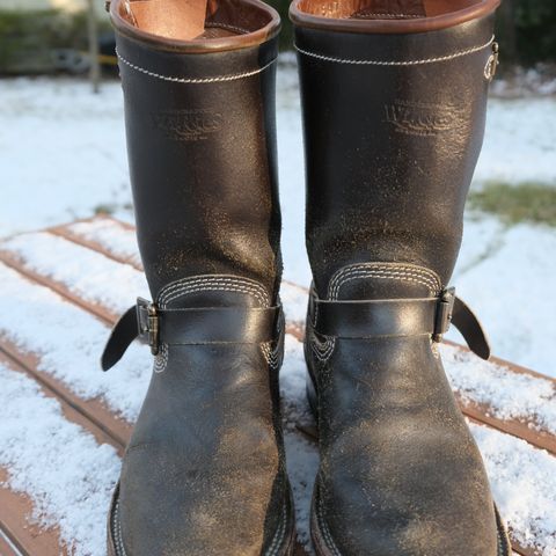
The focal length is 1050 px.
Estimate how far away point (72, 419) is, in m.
0.859
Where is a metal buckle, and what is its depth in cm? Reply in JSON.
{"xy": [148, 323], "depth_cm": 73.7}
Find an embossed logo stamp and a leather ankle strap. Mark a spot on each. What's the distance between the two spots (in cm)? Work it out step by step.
Embossed logo stamp: pixel (423, 118), depth ≈ 67.1 cm
Leather ankle strap: pixel (191, 328), depth ≈ 72.0 cm
Offset across the image ≈ 20.4 cm
Depth offset = 72.0 - 67.1 = 4.9 cm
Total distance = √(offset across the image² + depth offset²) = √(20.4² + 4.9²) = 21.0 cm
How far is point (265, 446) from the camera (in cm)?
70.4
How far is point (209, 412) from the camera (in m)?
0.704
